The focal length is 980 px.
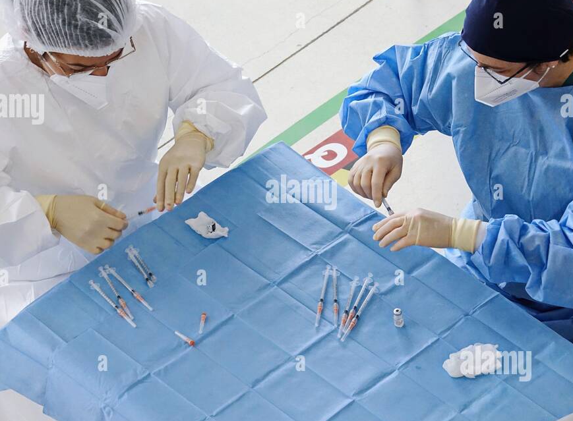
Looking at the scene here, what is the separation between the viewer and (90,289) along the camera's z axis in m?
2.12

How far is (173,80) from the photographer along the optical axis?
98.9 inches

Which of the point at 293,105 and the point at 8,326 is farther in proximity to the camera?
the point at 293,105

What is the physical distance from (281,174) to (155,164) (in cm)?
44

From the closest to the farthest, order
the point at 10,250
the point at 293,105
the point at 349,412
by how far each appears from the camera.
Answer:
the point at 349,412 < the point at 10,250 < the point at 293,105

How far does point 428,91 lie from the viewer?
242 cm

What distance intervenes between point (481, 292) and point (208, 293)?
59cm

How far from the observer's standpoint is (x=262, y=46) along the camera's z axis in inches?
156

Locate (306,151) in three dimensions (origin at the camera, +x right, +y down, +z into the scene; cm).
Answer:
(7, -22, 357)

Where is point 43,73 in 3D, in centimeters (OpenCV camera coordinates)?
(-57, -32, 228)

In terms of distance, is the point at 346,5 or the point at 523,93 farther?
the point at 346,5

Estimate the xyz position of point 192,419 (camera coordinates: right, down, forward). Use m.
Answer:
(-0.18, 0.41, 1.89)

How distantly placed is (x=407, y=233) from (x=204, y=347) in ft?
1.64

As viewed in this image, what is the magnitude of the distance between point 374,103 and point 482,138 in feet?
0.98

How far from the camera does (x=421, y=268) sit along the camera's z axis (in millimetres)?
2141

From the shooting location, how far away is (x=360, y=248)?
219 cm

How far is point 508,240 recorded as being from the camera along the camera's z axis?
2.06 m

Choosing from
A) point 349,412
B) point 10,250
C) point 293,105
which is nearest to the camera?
point 349,412

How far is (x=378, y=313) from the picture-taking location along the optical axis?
2.06 metres

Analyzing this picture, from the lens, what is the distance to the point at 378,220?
222cm

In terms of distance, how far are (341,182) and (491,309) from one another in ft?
4.81

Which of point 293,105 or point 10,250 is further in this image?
point 293,105

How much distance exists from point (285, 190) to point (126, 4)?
0.55 metres
